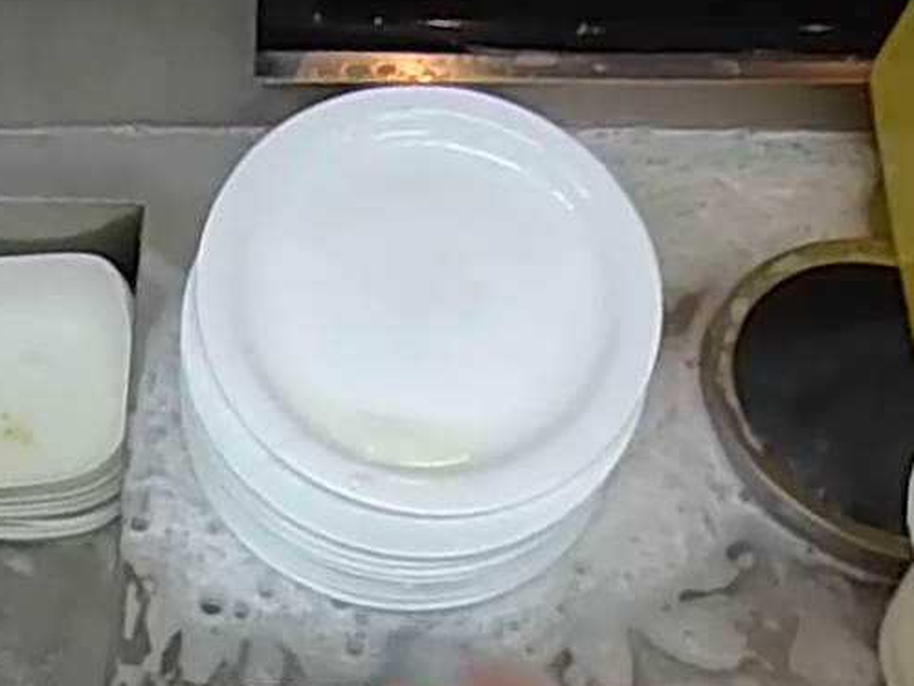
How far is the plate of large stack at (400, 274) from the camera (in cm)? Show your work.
Opposite edges: (195, 299), (661, 299)
True span ≈ 23.4 cm
Span in the image = 661 - 195 = 466 px
Focal length ≈ 1270 px
Distance = focal length × true span / span in the image = 1270 × 23.4 / 466 = 63.8 cm
